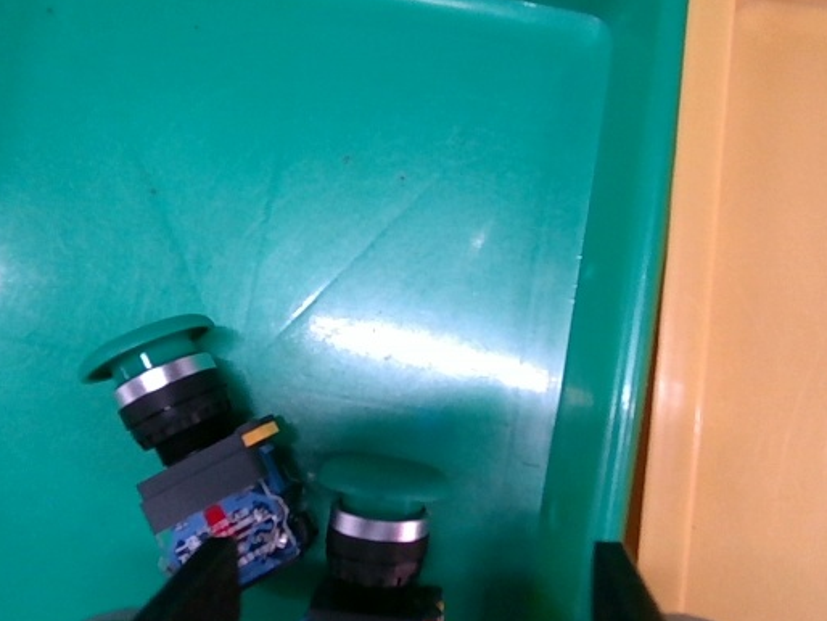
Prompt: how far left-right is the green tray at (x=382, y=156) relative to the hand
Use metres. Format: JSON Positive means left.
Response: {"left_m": 0.016}

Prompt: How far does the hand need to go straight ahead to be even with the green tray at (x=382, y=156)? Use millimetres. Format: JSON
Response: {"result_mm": 62}

